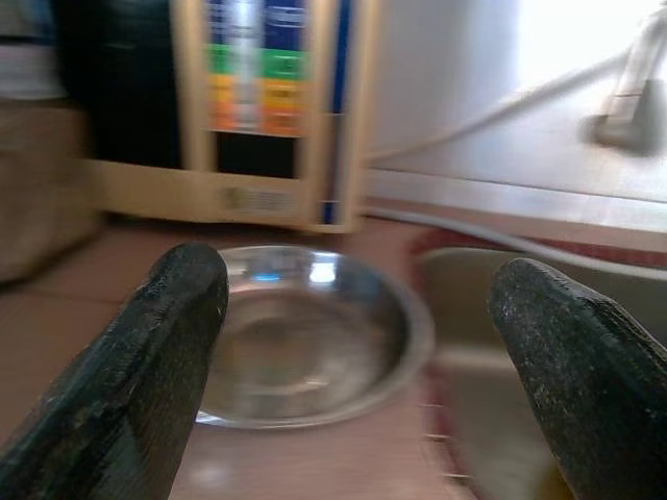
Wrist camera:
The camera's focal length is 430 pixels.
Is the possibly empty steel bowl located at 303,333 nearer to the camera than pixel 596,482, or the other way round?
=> Looks like pixel 596,482.
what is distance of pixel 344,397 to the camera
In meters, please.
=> Maybe 0.22 m.
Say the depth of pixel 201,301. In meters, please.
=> Approximately 0.08 m.
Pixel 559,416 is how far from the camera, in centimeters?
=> About 7 cm from the camera.
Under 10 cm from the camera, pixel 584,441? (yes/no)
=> yes
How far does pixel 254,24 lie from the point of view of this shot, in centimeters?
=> Depth: 28 cm.
